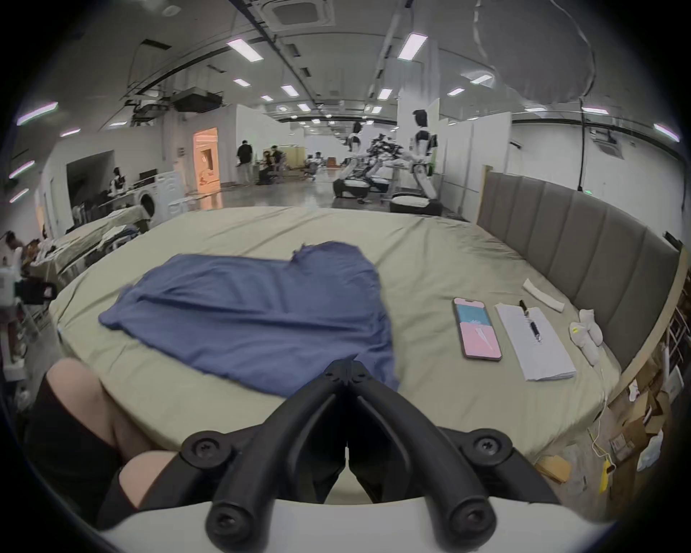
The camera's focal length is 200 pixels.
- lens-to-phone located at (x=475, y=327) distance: 0.339 meters
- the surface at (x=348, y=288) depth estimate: 0.415 meters
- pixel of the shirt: (x=253, y=317)
